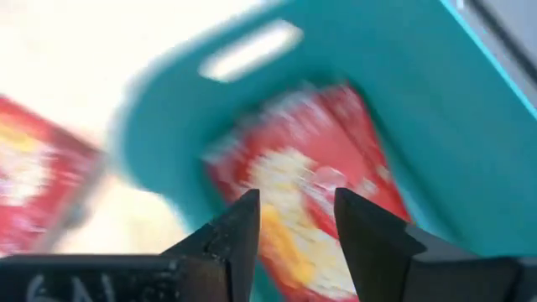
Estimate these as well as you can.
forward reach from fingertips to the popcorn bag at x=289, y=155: 0.090 m
